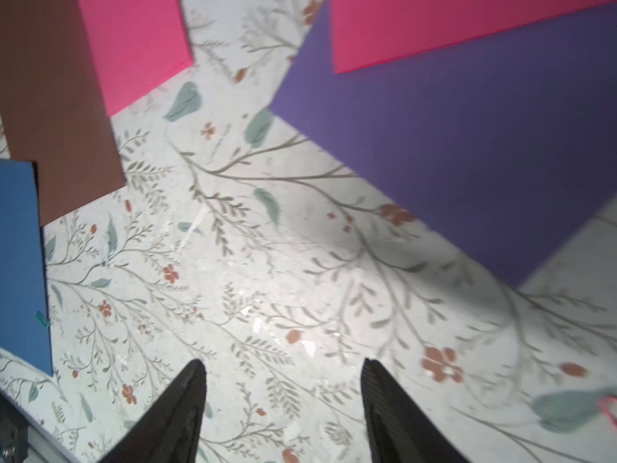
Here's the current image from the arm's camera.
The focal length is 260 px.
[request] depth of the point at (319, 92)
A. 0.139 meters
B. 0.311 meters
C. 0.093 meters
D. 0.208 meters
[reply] A.
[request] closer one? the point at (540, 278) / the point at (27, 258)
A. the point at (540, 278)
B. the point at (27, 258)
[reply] A.
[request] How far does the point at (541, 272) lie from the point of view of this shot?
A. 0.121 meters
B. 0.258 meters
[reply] A.
